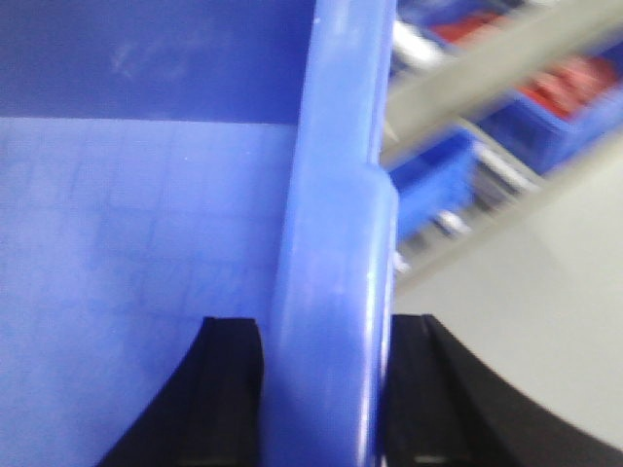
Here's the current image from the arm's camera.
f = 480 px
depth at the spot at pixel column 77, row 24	244mm
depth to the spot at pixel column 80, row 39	242mm
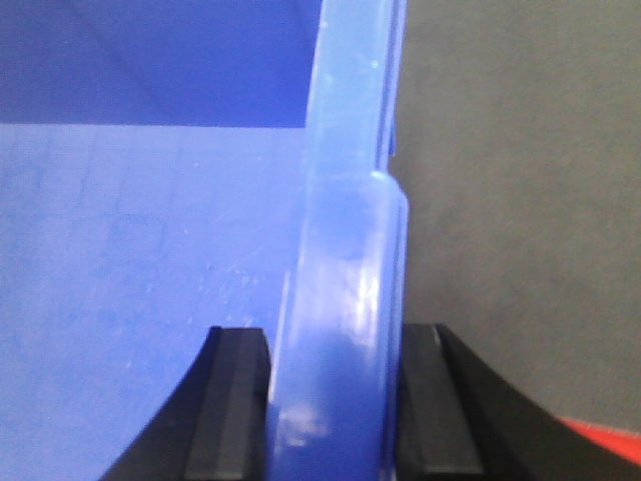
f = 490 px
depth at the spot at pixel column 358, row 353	90mm
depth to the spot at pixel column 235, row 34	225mm
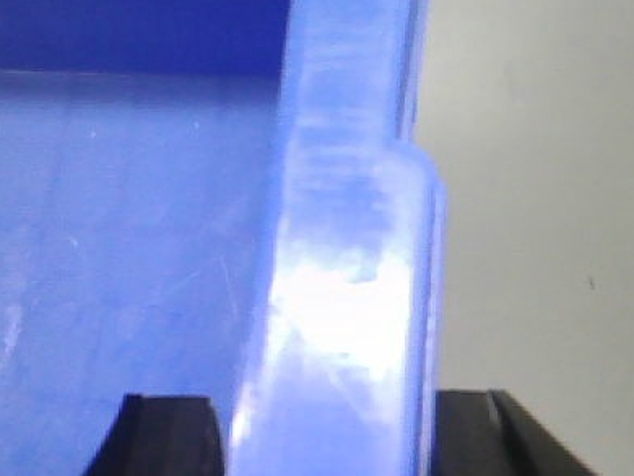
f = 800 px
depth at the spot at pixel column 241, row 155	294mm
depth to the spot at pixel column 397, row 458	91mm
